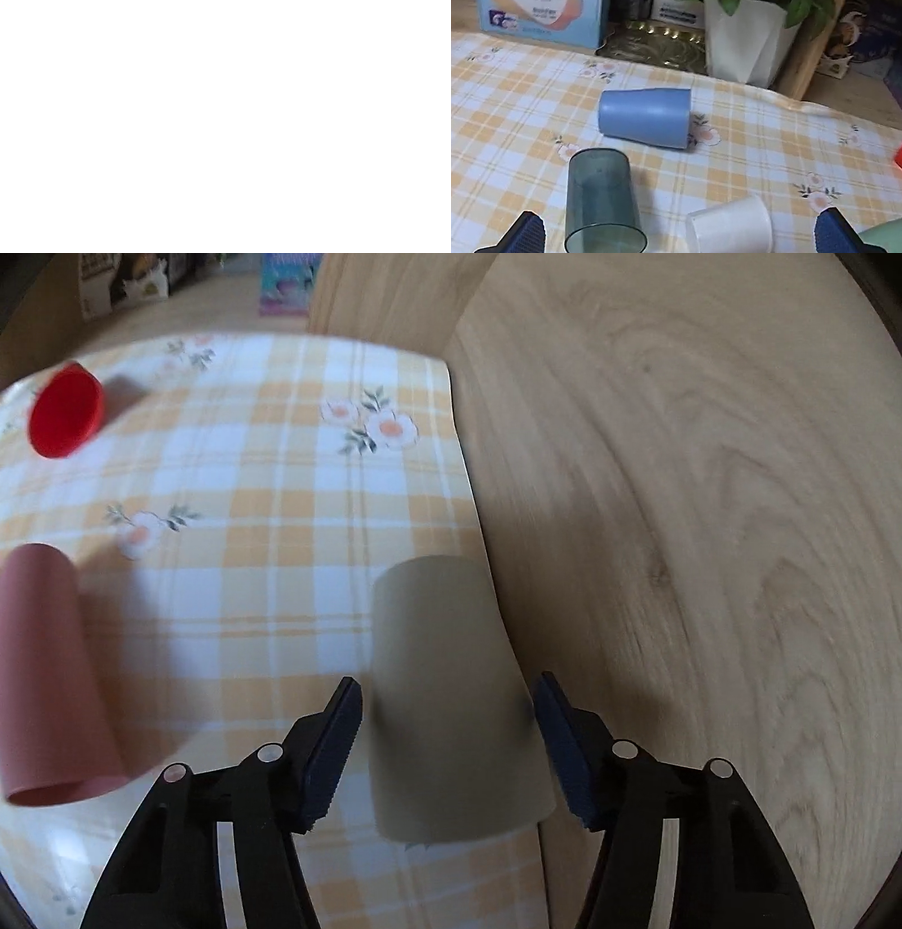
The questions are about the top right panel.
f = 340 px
Of the white cup at (729, 231) and the blue cup at (645, 116), the more distant from the viewpoint is the blue cup.
The mint cup at (898, 241) has a depth from the camera of two hundred seventy-seven millimetres.
In reality, the blue cup at (645, 116) is sixty-five millimetres wide.
